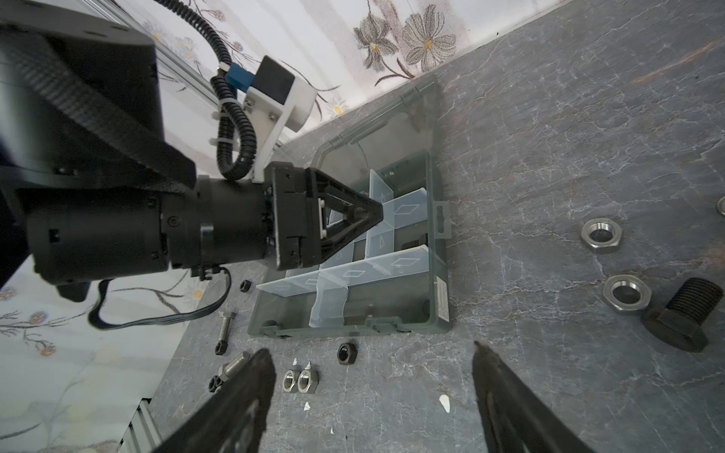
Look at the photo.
The scene depth at the worktop at (549, 157) is 10.4 inches.
The direct distance between the point at (106, 152) and the worktop at (549, 157) works out to 13.3 inches.
Between the organizer box at (439, 275) and the point at (289, 93), the distance is 7.7 inches.
The point at (289, 93) has a depth from the camera of 7.7 inches.
In camera coordinates, the point at (158, 392) has a depth of 22.7 inches.
The organizer box at (439, 275) sits 9.7 inches from the camera.
